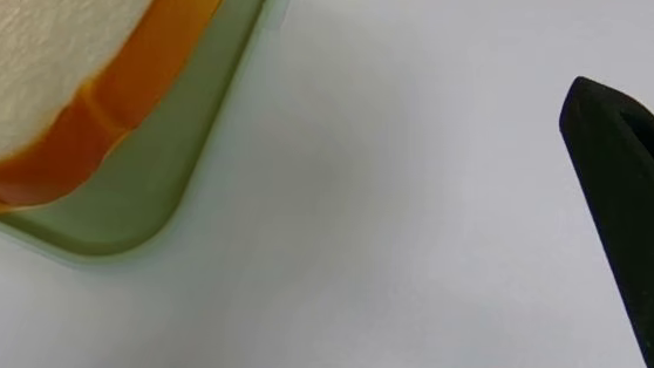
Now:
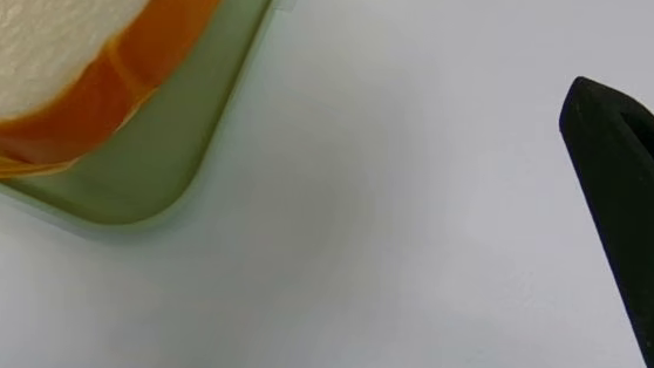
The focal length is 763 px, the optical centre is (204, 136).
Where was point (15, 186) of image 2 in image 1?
[2, 219]
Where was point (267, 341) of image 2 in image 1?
out of view
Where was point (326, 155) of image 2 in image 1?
[313, 180]
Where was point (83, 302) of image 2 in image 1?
[66, 332]
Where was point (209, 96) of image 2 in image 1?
[193, 120]
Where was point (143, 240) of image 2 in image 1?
[127, 269]
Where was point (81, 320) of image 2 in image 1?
[64, 350]
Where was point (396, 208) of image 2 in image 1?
[384, 235]
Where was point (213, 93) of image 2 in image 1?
[198, 116]
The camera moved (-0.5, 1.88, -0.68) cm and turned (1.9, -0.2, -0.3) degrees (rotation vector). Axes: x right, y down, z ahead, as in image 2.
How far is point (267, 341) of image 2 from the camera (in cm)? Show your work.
Match in image 1: out of view, so can't triangulate
Depth by eye ≈ 26.8 cm
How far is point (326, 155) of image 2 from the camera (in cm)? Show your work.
Match in image 1: (313, 180)
Lens distortion: small
Corrected for the turn = (313, 180) rotated by (-1.9, 0.2, 0.3) degrees = (316, 206)
Parallax in y = 206 − 155 = 51 px
Pixels from centre = 206 − 136 = 70 px
Depth = (focal length × move down − pixels from centre × move ahead) / parallax = (763 × 1.88 − 70 × (-0.68)) / 51 = (1434.44 − (-47.6)) / 51 = 1482.04 / 51 = 29.1 cm
